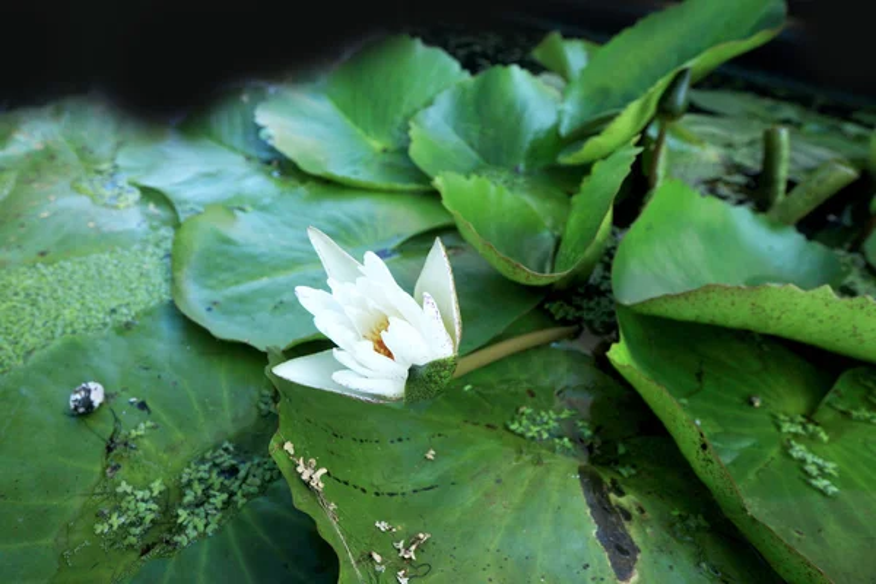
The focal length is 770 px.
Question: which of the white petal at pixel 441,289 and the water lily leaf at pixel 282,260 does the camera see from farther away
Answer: the water lily leaf

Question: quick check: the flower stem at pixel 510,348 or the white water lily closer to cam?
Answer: the white water lily

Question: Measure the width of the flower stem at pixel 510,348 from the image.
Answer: 0.009 metres

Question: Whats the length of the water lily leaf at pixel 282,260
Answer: 0.247 metres

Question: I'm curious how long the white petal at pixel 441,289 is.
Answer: 0.055 metres

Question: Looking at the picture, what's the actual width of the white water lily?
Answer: 0.088 metres

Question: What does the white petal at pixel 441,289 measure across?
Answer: 0.020 metres

